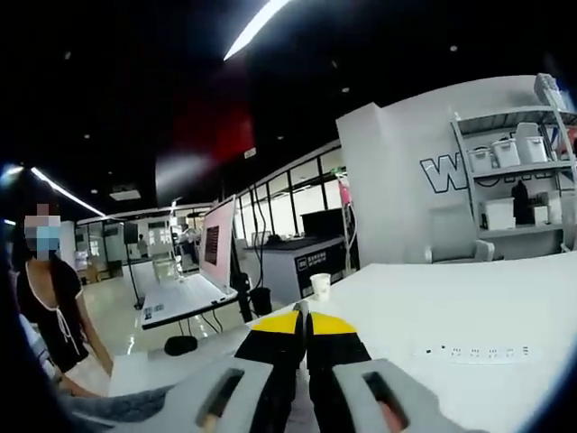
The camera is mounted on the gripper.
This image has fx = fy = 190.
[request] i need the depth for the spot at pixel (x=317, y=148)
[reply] Looking through the camera, the spot at pixel (x=317, y=148) is about 3816 mm away.
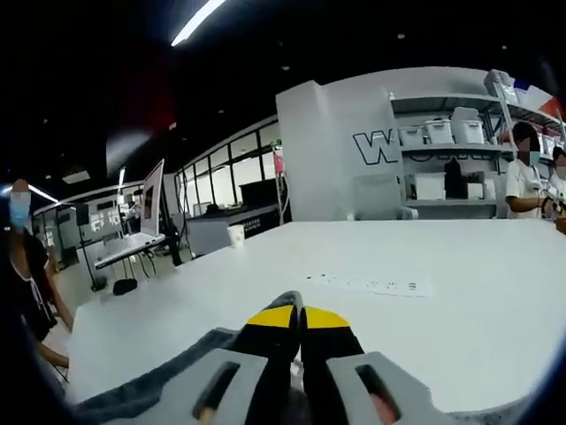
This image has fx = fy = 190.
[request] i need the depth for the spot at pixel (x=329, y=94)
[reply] Looking through the camera, the spot at pixel (x=329, y=94) is about 2292 mm away.
